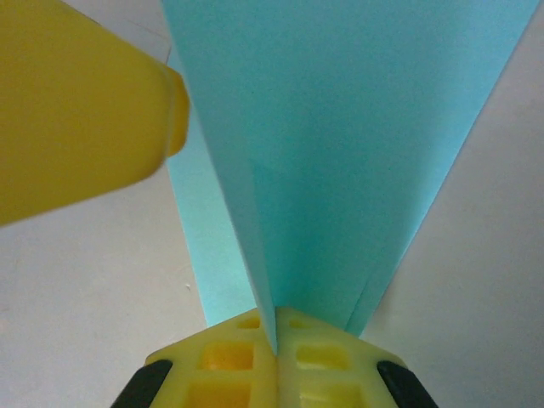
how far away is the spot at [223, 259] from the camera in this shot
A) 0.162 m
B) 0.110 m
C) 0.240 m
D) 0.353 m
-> B
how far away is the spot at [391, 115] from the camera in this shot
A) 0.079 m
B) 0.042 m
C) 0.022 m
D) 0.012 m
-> A
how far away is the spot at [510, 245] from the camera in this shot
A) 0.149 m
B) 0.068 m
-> B
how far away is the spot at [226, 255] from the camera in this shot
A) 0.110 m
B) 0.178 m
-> A
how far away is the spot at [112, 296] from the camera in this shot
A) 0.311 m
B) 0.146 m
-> B
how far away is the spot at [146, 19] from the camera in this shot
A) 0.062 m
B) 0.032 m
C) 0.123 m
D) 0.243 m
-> C
